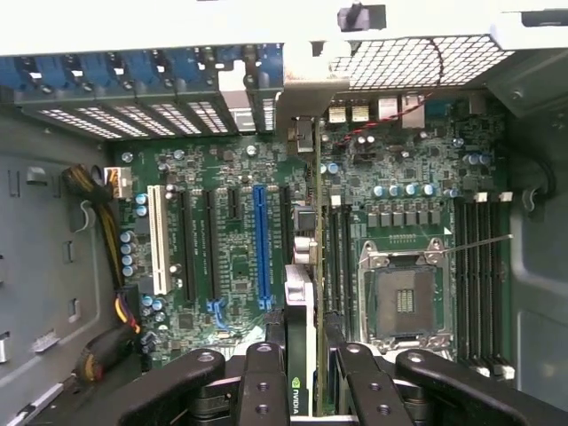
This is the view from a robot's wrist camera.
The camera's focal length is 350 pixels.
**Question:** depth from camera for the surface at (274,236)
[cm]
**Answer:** 28.4 cm

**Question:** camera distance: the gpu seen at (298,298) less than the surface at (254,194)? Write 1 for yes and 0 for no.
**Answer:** 1

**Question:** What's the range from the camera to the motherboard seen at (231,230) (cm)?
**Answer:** 28.5 cm

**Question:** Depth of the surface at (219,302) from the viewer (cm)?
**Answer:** 27.7 cm

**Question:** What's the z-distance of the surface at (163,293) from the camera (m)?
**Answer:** 0.270 m

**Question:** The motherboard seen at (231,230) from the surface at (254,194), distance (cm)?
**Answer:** 3.5 cm

